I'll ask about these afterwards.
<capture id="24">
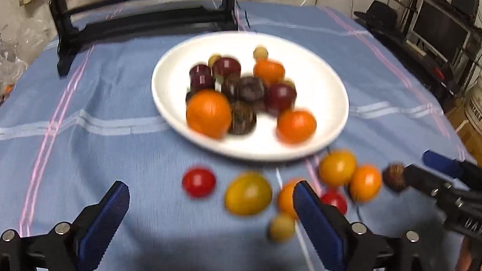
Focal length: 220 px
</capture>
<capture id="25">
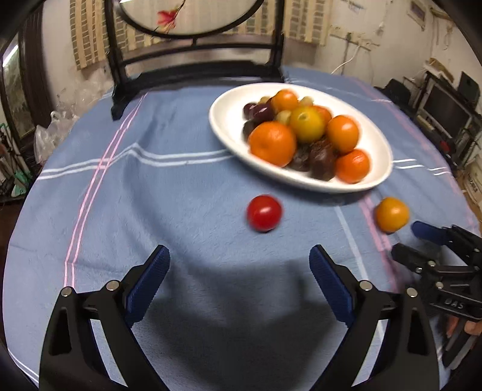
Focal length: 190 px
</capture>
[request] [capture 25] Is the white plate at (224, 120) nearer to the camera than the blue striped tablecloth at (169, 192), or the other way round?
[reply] The blue striped tablecloth is nearer the lens.
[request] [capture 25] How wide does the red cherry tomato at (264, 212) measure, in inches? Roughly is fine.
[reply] That'd be about 1 in.
